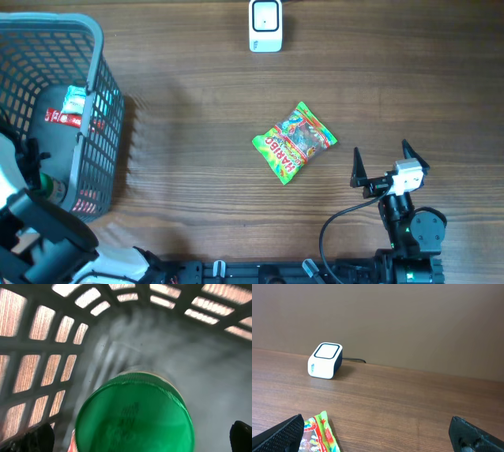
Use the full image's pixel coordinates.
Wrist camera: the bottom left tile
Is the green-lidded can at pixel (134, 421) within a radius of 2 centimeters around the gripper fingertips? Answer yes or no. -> yes
